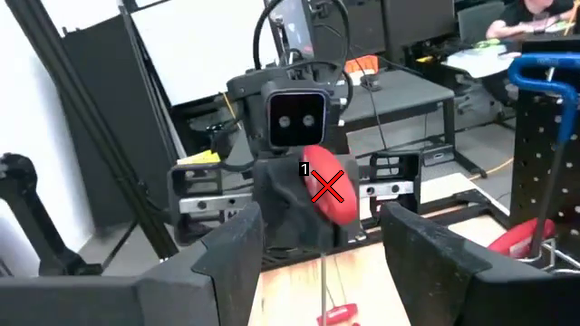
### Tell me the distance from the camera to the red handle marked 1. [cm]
12.7

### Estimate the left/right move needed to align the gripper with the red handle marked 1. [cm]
right by 0.3

